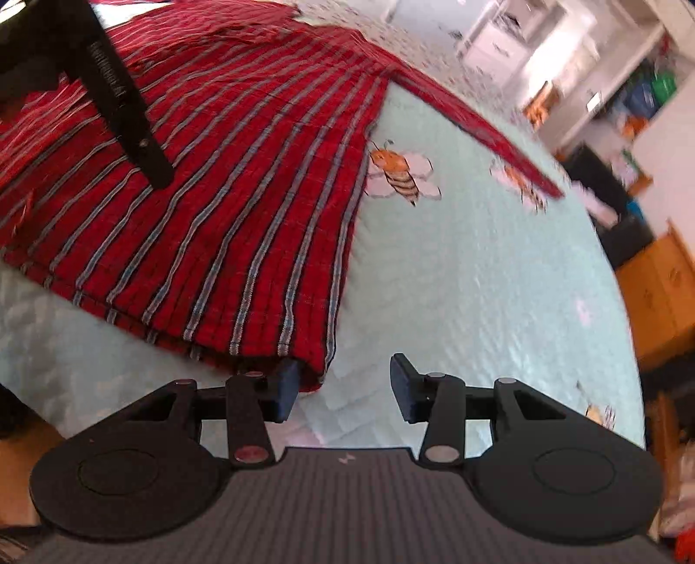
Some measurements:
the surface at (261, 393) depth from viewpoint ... 88 mm.
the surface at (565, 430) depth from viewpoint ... 54 mm.
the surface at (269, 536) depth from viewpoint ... 36 mm.
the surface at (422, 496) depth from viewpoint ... 45 mm.
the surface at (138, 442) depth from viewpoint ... 51 mm.
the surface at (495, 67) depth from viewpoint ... 1710 mm.
